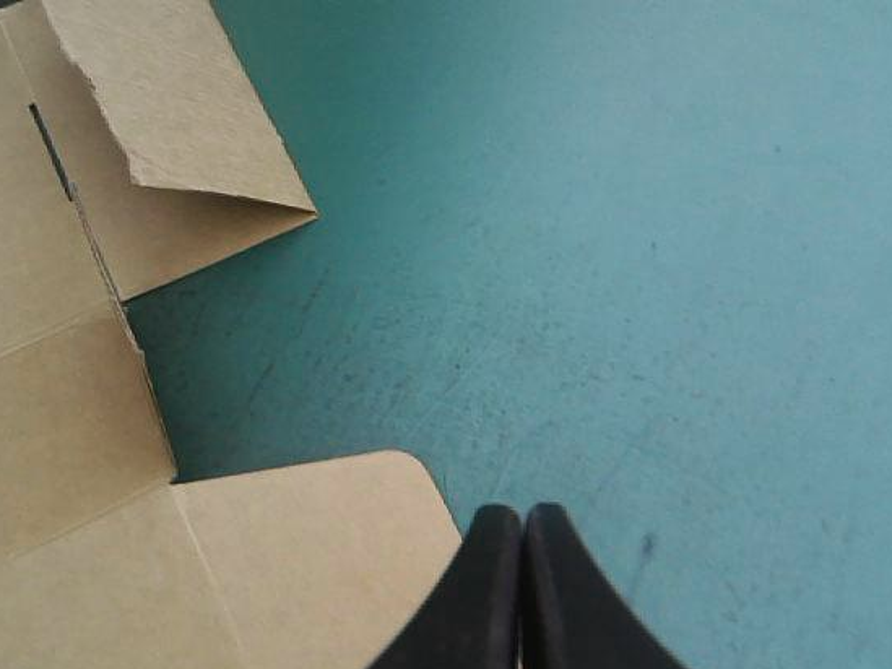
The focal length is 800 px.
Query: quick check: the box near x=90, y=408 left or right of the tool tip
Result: Left
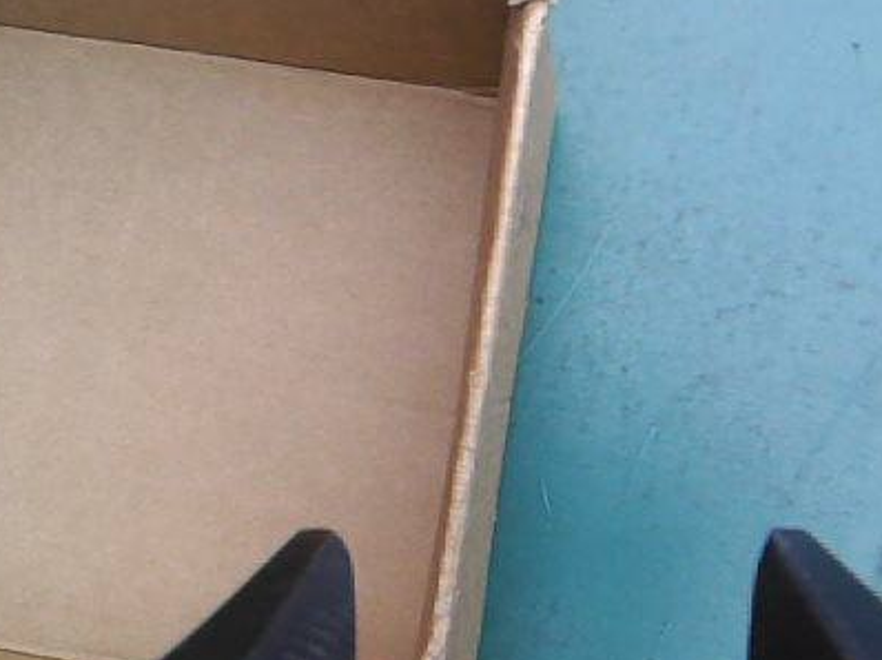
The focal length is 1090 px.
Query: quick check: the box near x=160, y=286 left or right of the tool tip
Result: Left
